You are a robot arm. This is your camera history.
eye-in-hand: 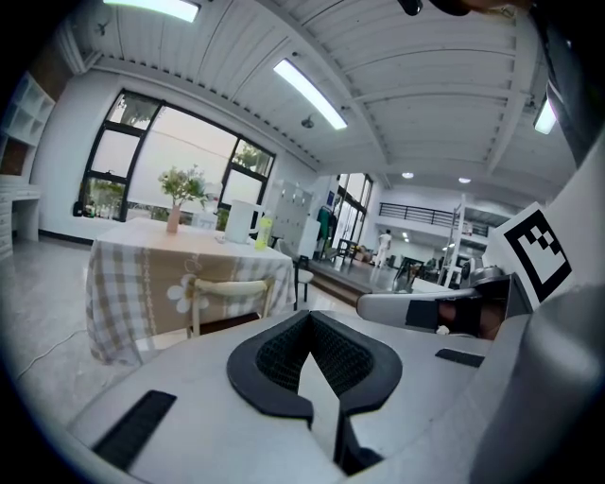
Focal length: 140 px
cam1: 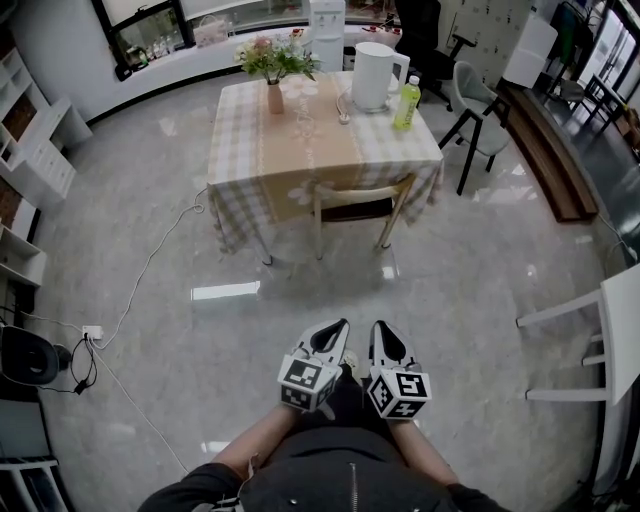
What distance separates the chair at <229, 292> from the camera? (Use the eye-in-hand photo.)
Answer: 0.47 meters or so.
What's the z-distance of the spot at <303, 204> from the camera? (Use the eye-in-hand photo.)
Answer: It's about 3.12 meters away.
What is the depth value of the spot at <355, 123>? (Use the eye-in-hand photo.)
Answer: Estimated at 1.86 meters.
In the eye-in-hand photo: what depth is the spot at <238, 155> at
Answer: Its depth is about 2.56 meters.
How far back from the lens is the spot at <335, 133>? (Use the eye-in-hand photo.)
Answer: The depth is 2.29 meters.
